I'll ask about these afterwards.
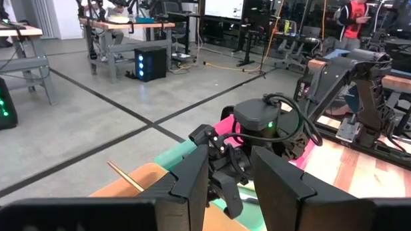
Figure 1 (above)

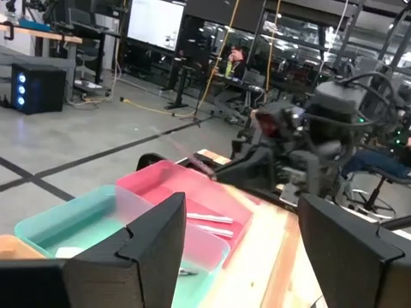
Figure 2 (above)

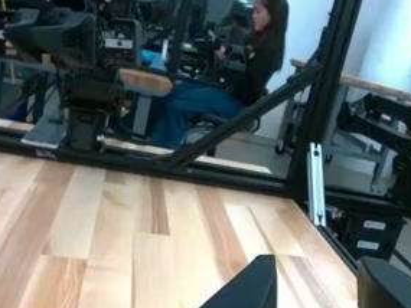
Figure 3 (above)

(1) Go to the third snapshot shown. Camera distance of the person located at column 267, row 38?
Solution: 256 centimeters.
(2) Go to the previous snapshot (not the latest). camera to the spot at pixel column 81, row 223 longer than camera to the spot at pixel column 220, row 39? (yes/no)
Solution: No.
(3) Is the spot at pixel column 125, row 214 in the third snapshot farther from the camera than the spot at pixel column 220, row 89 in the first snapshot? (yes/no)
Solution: No.
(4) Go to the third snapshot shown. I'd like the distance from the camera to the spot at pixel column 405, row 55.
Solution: 372 centimeters.
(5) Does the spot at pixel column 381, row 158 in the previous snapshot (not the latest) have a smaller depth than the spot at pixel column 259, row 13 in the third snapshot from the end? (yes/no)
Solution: Yes.
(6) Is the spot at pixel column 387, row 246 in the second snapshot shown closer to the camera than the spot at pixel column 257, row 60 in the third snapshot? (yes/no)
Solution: Yes.
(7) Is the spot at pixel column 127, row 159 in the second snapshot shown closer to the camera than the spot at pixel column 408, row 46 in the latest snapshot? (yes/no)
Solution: Yes.
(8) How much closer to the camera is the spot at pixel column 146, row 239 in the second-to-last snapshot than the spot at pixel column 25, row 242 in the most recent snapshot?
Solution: 42 centimeters.
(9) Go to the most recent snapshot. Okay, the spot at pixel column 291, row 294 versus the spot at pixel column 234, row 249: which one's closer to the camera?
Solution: The spot at pixel column 291, row 294.
